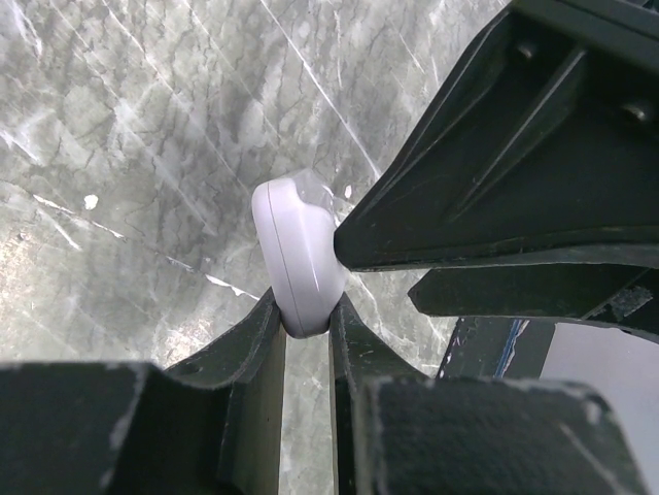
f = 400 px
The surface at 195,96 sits 0.208 m from the camera.
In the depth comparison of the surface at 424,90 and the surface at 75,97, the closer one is the surface at 75,97.
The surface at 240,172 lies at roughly 0.222 m from the camera.
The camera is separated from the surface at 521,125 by 0.090 m.
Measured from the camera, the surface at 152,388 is 0.034 m away.
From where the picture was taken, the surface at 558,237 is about 0.085 m away.
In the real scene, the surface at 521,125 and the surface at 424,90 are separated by 0.213 m, point to point.
